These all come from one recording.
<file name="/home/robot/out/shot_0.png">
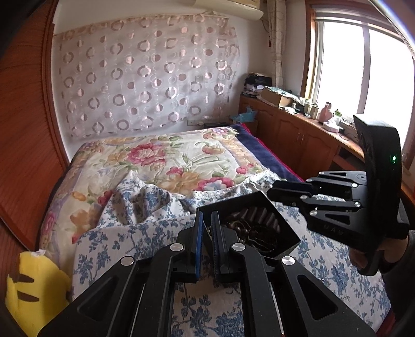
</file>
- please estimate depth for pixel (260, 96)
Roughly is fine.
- about 1735 millimeters
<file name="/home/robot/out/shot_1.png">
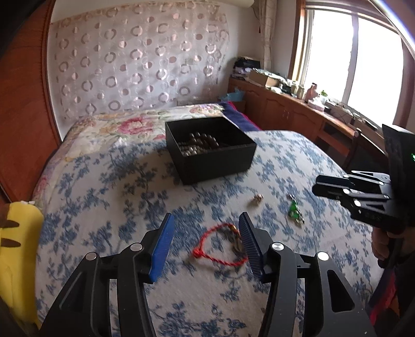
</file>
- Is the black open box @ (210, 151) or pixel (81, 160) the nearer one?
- the black open box @ (210, 151)
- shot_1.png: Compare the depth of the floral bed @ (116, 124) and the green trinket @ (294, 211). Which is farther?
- the floral bed
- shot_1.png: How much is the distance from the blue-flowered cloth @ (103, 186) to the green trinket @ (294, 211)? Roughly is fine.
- about 310 millimeters
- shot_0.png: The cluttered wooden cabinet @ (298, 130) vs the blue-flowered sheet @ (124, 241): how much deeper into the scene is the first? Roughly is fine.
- about 1064 millimeters
